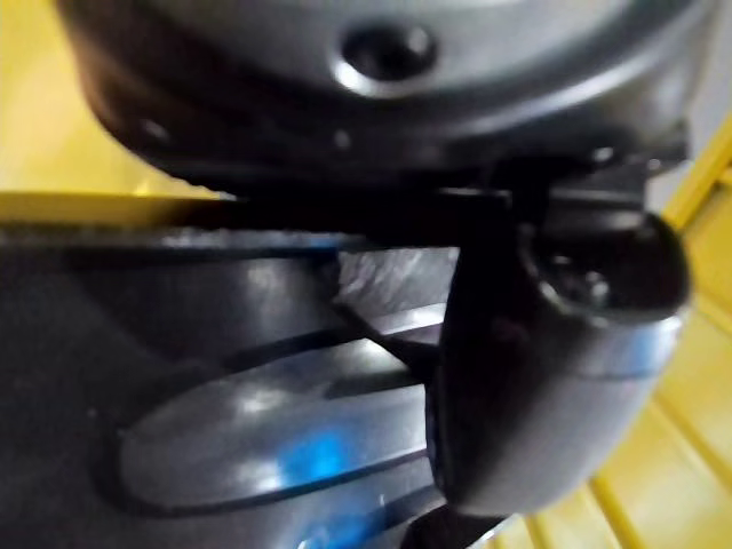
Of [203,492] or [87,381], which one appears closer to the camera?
[87,381]

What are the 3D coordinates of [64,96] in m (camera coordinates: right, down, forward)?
(-0.162, -0.102, 0.171)

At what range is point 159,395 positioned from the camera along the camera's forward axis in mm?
74

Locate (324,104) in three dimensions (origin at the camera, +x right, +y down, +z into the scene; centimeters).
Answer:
(-0.8, -2.5, 4.5)

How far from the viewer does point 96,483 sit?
0.072 metres

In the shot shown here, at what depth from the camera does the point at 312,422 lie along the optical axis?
0.293ft

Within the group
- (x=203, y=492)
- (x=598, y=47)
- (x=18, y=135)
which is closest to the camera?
(x=598, y=47)

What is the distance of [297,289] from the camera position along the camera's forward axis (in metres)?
0.076

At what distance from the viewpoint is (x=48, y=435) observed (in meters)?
0.064

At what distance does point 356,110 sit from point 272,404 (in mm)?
68

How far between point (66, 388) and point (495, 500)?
0.085m

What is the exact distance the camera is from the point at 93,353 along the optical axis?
0.204ft

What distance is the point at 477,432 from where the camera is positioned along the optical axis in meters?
0.065

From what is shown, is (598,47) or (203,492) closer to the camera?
(598,47)

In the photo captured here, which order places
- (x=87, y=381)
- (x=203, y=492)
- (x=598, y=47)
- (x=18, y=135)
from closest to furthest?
(x=598, y=47) → (x=87, y=381) → (x=203, y=492) → (x=18, y=135)

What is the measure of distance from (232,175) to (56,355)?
4.4 centimetres

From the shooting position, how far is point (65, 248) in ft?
0.155

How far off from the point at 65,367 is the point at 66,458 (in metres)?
0.022

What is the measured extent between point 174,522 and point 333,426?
44 millimetres

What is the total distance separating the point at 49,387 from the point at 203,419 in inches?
1.12

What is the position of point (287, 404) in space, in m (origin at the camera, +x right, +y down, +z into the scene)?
(-0.023, 0.027, 0.085)

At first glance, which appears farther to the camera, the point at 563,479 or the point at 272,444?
the point at 272,444

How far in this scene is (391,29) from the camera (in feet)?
0.132
